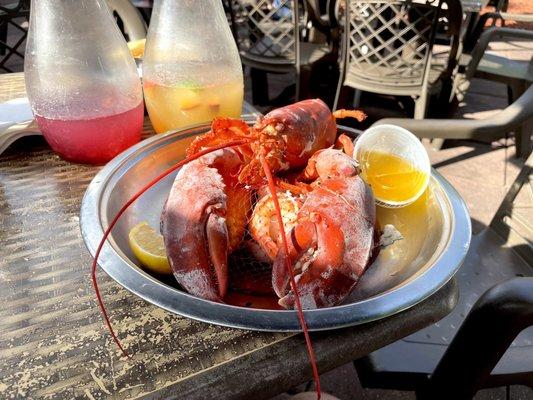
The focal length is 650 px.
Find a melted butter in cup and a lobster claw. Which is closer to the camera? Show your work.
Melted butter in cup: pixel (393, 164), depth ≈ 59.0 cm
Lobster claw: pixel (199, 225), depth ≈ 45.4 cm
Depths: 45.4 < 59.0
Answer: lobster claw
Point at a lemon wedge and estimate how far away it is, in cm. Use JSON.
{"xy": [149, 248], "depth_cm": 48.5}
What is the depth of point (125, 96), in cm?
58.2
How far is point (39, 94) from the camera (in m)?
0.56
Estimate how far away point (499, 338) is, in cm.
55.6
